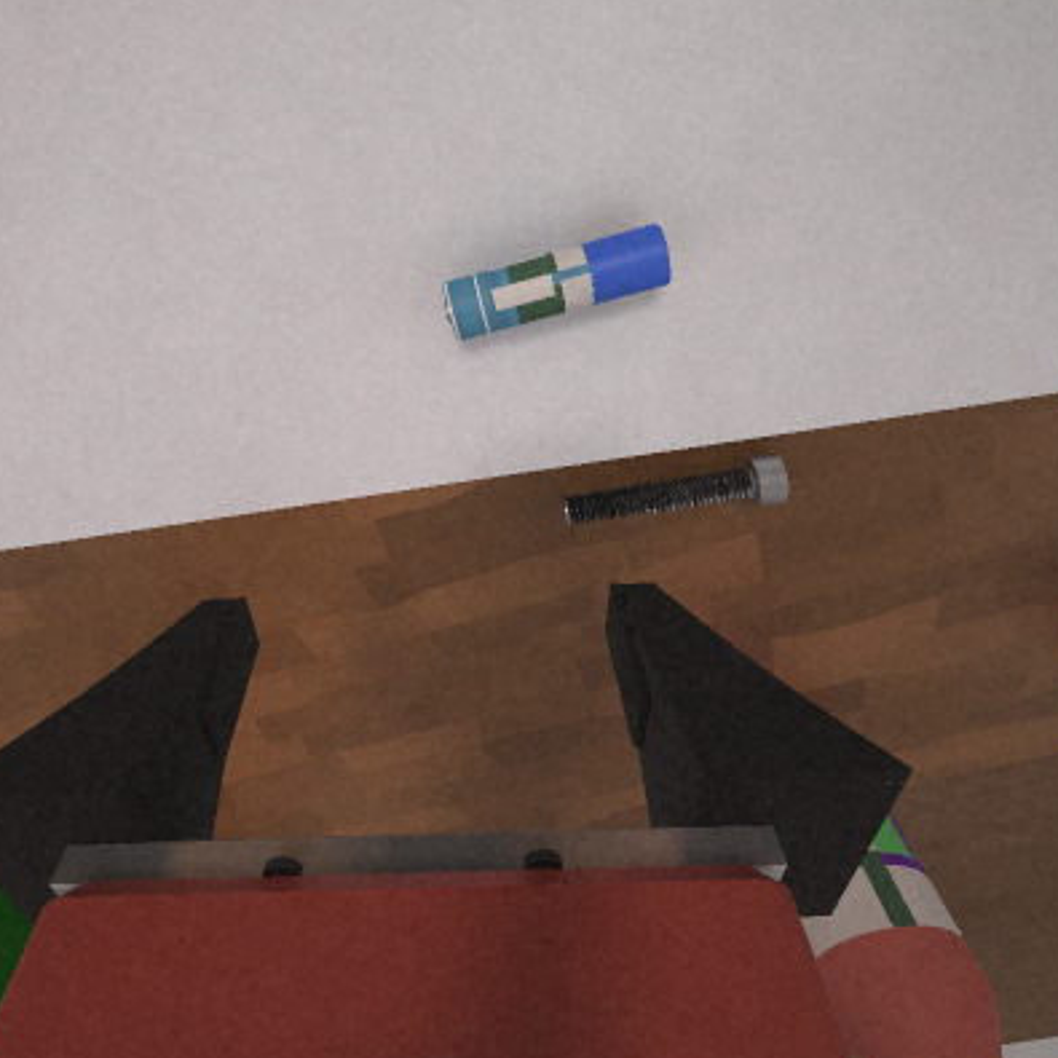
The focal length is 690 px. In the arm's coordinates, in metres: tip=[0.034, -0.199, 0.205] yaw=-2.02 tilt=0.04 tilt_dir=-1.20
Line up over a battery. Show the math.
Battery: at (558, 282)
Going straight down, the gripper lands at: (429, 377)
Gap right in the picture ≈ 0.039 m
Gap up in the picture ≈ 0.036 m
Picture right, in the arm's axes = (cos(yaw), sin(yaw)) = (cos(-2.02), sin(-2.02)) = (-0.434, -0.901)
Picture up, in the arm's axes = (-sin(yaw), cos(yaw)) = (0.901, -0.434)
Move = gap right × picture right + gap up × picture up = 0.039 × (-0.434, -0.901) + 0.036 × (0.901, -0.434) = (0.016, -0.051) m
Target = tip + move = (0.034, -0.199) + (0.016, -0.051) = (0.050, -0.250) m
Length of the move = √(0.016² + (-0.051)²) = 0.053 m
Lined up to begin with (within 0.02 m)? 0.053 ≥ 0.02, so no
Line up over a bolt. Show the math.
Bolt: at (678, 491)
Going straight down, the gripper lands at: (429, 377)
Gap right in the picture ≈ 0.087 m
Gap up in the picture ≈ -0.047 m
Picture right, in the arm's axes = (cos(yaw), sin(yaw)) = (cos(-2.02), sin(-2.02)) = (-0.434, -0.901)
Picture up, in the arm's axes = (-sin(yaw), cos(yaw)) = (0.901, -0.434)
Move = gap right × picture right + gap up × picture up = 0.087 × (-0.434, -0.901) + (-0.047) × (0.901, -0.434) = (-0.080, -0.058) m
Target = tip + move = (0.034, -0.199) + (-0.080, -0.058) = (-0.046, -0.257) m
Length of the move = √((-0.080)² + (-0.058)²) = 0.099 m
Lined up to begin with (within 0.02 m)? 0.099 ≥ 0.02, so no
